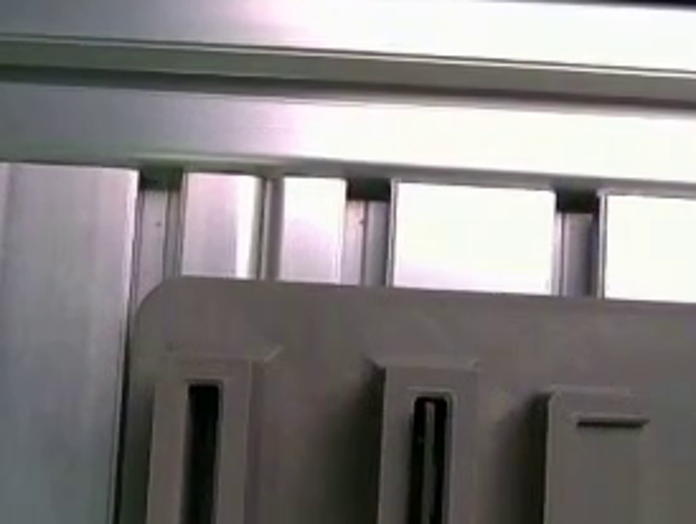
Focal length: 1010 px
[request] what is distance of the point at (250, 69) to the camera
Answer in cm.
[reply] Roughly 19.1 cm
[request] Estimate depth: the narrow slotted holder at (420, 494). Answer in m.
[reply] Roughly 0.156 m
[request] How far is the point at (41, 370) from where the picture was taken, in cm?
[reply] Roughly 18.2 cm
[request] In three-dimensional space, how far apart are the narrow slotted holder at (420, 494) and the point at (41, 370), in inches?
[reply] Roughly 2.9 in
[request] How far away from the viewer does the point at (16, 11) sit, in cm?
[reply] Roughly 18.8 cm
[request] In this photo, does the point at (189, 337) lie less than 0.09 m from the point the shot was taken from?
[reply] Nope
